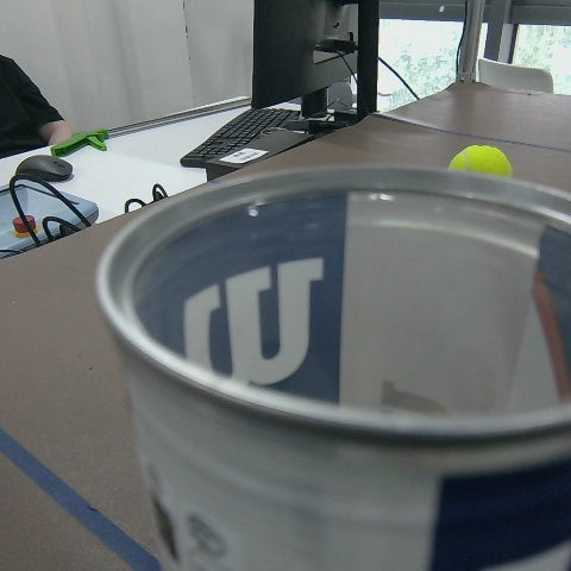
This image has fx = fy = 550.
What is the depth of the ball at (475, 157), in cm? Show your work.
Actual size ≈ 5.8 cm
Opposite edges: (455, 155), (510, 162)
Size in pixels = √((510 − 455)² + (162 − 155)²) = 55 px
Depth = focal length × actual size ÷ size in pixels = 550 × 5.8 ÷ 55 = 58.0 cm
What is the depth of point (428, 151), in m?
0.810
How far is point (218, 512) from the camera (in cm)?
12.1
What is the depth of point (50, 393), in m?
0.371
